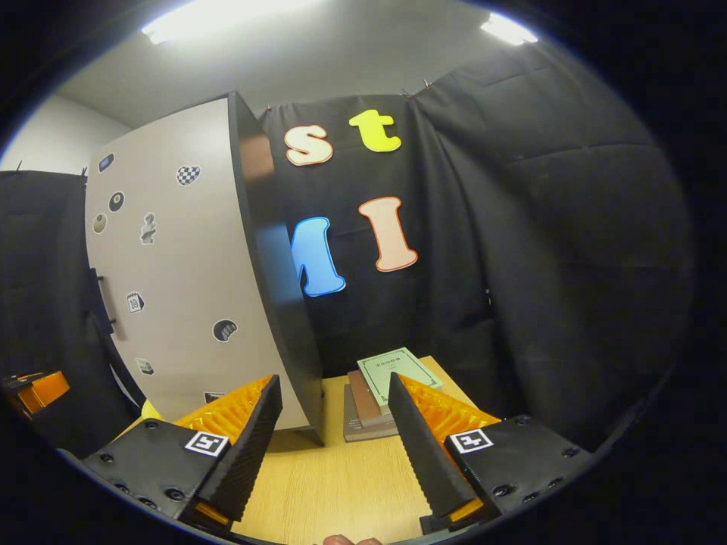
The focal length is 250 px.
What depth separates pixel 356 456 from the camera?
1.384ft

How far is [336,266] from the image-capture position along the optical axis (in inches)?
34.35

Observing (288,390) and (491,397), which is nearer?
(288,390)

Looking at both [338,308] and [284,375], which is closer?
[284,375]

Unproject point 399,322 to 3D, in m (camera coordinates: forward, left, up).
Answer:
(0.914, -0.143, -0.219)

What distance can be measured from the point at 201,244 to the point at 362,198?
2.273ft

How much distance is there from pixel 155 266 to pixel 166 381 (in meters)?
0.258

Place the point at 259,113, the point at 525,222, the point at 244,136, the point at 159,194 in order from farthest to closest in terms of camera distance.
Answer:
the point at 259,113 > the point at 525,222 > the point at 244,136 > the point at 159,194

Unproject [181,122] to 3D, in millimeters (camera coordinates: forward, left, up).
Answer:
(275, 333, 339)

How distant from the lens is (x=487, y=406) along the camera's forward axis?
0.747m

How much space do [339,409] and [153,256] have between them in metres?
0.663

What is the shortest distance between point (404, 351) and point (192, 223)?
2.254 feet

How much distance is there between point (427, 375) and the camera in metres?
0.559

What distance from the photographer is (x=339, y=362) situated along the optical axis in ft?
2.878

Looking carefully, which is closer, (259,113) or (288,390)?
(288,390)

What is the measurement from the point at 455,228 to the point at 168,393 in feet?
3.381

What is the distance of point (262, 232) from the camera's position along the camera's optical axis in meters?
0.400

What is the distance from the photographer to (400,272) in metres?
0.919

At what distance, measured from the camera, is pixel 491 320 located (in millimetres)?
796

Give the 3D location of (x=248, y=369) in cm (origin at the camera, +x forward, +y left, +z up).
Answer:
(34.3, 19.0, -18.5)

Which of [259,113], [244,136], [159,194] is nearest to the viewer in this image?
[159,194]

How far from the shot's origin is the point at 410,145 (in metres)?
0.925

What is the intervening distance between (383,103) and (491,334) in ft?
4.122
